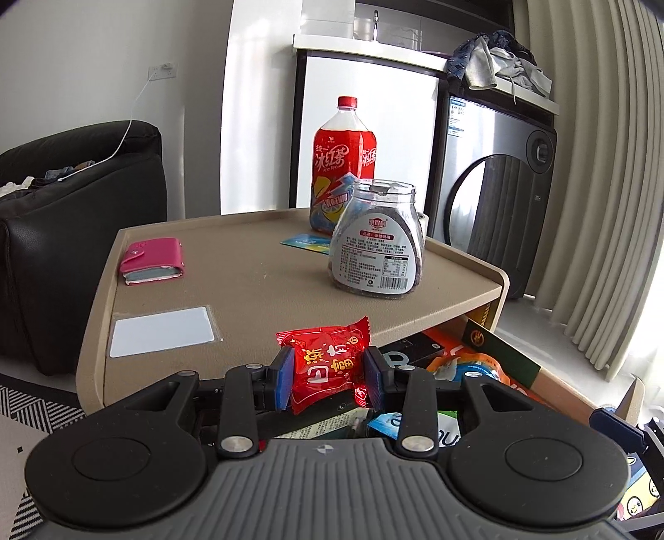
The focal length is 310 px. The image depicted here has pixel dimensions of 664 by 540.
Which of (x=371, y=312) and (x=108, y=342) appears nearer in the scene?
(x=108, y=342)

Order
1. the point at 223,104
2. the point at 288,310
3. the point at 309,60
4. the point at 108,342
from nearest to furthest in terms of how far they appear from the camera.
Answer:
the point at 108,342 < the point at 288,310 < the point at 309,60 < the point at 223,104

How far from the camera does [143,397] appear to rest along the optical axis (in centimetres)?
7.1

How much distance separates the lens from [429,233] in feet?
3.615

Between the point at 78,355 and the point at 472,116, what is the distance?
4.829 feet

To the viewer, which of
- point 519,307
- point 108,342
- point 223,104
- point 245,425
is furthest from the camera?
point 519,307

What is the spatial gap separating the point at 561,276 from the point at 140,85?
90.47 inches

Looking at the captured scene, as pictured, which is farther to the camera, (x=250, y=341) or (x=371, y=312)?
(x=371, y=312)

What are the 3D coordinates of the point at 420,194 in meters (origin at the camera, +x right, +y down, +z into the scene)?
(0.335, -0.302, 1.064)

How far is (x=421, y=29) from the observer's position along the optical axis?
1252 millimetres

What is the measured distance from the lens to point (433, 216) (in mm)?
1067

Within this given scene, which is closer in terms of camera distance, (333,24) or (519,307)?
(333,24)

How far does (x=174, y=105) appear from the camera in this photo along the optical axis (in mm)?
1300

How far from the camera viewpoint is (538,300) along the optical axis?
4.028 ft

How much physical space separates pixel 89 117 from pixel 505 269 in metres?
2.330

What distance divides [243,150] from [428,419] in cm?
114.1

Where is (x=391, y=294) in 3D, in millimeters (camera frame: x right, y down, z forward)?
(60, 16, 292)

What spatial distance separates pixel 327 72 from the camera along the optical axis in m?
0.850

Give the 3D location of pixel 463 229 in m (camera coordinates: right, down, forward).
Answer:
(0.513, -0.184, 1.083)

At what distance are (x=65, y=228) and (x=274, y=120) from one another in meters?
0.781

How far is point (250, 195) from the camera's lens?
1.124 meters

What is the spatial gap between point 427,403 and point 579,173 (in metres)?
1.396

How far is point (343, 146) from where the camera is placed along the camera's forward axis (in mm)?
414
